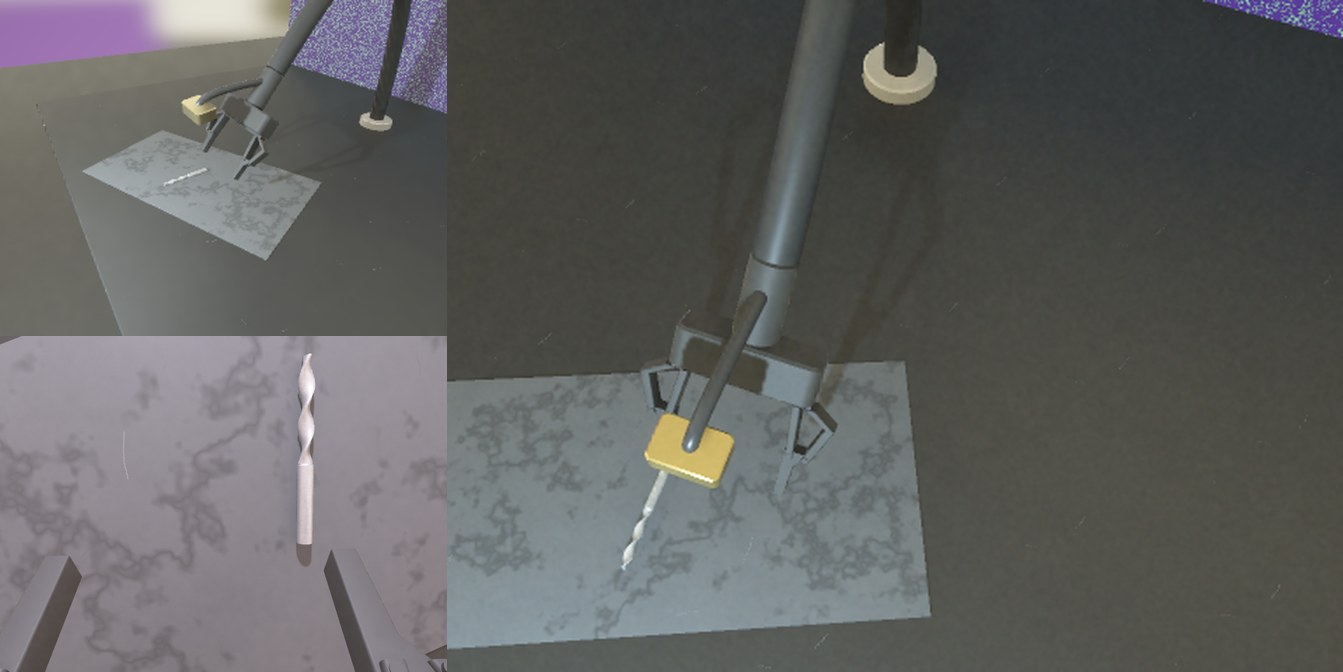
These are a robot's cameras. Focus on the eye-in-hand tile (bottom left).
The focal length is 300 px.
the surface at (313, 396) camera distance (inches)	7
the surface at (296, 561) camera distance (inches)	7
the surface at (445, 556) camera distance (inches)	8
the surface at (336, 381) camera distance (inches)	7
